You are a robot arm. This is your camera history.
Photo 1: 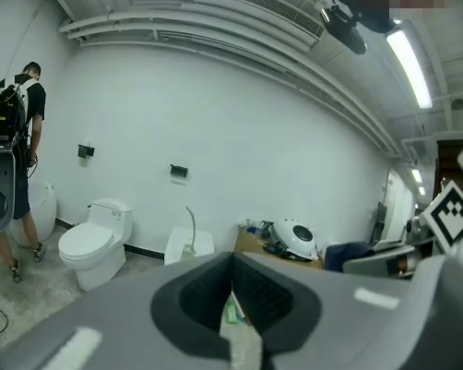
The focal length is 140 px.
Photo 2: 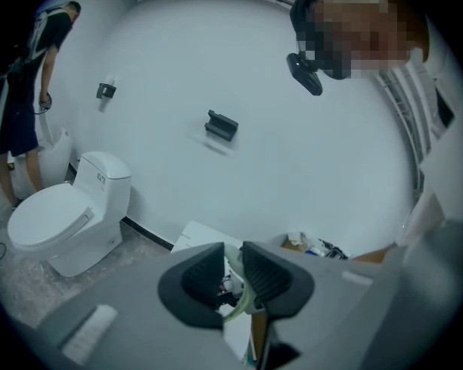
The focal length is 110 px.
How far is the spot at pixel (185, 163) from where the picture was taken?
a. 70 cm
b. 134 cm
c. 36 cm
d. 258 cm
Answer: a. 70 cm
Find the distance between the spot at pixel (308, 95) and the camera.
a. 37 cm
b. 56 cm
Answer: b. 56 cm
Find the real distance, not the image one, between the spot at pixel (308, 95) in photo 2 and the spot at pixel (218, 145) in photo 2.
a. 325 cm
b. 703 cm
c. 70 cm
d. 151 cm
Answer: c. 70 cm
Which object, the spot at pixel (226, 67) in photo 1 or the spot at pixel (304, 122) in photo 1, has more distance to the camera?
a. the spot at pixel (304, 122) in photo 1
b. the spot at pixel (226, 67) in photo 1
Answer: a. the spot at pixel (304, 122) in photo 1
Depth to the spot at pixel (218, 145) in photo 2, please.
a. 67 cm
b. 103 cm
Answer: a. 67 cm
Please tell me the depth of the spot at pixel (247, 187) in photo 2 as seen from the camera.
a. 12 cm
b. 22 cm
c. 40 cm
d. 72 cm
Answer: d. 72 cm
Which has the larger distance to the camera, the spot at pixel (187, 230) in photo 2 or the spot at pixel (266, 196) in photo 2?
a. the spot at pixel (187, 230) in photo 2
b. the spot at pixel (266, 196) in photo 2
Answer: b. the spot at pixel (266, 196) in photo 2
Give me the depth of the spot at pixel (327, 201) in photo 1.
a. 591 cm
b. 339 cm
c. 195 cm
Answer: c. 195 cm
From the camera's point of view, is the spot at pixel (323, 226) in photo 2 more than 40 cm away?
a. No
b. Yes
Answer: b. Yes
